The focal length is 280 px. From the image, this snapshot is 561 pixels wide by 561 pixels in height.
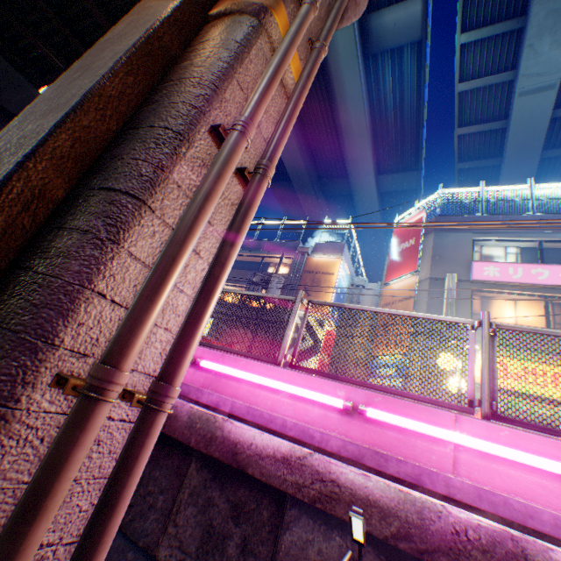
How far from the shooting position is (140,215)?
7.50 feet

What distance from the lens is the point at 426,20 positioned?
1855 cm

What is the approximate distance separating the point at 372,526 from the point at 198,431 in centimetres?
194

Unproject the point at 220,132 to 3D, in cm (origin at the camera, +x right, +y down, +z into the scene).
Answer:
(-62, -153, 290)

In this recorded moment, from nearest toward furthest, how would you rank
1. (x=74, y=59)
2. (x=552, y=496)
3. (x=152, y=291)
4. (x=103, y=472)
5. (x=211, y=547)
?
1. (x=152, y=291)
2. (x=103, y=472)
3. (x=552, y=496)
4. (x=211, y=547)
5. (x=74, y=59)

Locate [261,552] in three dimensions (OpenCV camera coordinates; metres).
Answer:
(-0.17, 2.50, 2.58)

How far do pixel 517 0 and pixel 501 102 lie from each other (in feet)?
19.4

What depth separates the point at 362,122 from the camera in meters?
24.2

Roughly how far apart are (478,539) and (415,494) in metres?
0.44

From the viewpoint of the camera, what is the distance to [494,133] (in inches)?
876

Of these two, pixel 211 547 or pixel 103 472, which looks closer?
pixel 103 472

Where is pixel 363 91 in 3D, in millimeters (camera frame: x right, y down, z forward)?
(6548, -14931, 22172)

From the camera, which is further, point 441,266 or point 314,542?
point 441,266

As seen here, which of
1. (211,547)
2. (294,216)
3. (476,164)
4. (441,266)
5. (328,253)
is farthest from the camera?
(294,216)

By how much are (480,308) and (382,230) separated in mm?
25130

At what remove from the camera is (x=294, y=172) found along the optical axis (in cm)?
3150

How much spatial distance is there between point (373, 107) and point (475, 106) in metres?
7.62

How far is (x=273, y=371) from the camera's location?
3.80 meters

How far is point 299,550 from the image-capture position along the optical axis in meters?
2.49

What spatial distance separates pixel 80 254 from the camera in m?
2.03

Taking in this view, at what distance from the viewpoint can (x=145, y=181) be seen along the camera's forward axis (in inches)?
92.5

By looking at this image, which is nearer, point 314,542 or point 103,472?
point 103,472

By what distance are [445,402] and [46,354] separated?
3.92m
